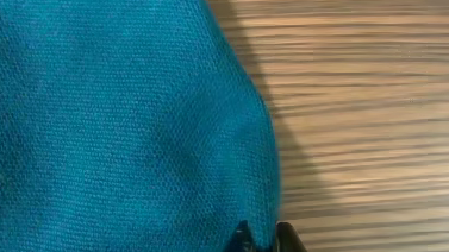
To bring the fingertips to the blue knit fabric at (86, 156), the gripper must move 0.05 m to the left, 0.01 m up and 0.02 m forward.
